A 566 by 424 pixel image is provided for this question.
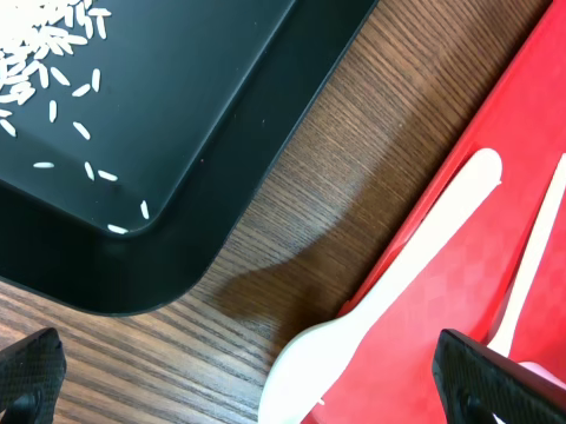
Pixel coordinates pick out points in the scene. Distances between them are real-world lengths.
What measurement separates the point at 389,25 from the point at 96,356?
177 millimetres

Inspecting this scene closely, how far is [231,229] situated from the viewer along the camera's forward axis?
105mm

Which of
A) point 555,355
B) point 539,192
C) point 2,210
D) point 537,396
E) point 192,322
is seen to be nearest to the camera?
point 537,396

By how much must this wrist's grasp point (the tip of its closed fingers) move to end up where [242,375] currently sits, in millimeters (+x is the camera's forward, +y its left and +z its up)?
(79, 10, -41)

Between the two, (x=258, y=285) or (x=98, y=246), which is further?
(x=258, y=285)

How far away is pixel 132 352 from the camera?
0.496 ft

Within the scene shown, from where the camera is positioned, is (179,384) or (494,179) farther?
(494,179)

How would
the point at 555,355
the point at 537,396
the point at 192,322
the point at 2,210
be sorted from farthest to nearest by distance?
the point at 555,355 → the point at 192,322 → the point at 2,210 → the point at 537,396

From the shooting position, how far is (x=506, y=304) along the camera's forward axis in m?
0.225

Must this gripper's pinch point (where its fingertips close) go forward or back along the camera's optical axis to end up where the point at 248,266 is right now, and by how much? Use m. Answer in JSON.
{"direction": "forward", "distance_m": 0.066}

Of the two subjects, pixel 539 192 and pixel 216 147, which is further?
pixel 539 192

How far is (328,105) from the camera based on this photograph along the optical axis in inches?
6.12

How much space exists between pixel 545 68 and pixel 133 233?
20.1cm

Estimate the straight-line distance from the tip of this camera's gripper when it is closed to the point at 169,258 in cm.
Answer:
4.3

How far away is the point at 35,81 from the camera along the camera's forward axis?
0.376 feet

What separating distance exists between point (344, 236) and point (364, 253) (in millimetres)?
15

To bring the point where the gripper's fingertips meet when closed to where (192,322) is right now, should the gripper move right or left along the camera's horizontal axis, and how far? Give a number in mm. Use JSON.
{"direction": "left", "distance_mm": 29}

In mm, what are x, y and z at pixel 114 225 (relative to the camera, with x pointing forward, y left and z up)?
(135, 61, -5)

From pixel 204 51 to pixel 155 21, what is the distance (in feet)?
0.061

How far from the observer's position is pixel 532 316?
0.782 ft

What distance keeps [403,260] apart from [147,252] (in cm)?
10.4

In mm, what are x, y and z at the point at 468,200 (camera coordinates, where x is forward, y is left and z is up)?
(180, -84, 5)

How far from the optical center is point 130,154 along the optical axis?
131 millimetres

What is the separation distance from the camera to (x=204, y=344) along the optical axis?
163mm

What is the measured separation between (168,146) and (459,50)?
13.2 centimetres

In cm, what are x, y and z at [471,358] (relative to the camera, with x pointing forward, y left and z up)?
(8.3, -3.9, -3.1)

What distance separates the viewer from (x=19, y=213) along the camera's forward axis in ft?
0.371
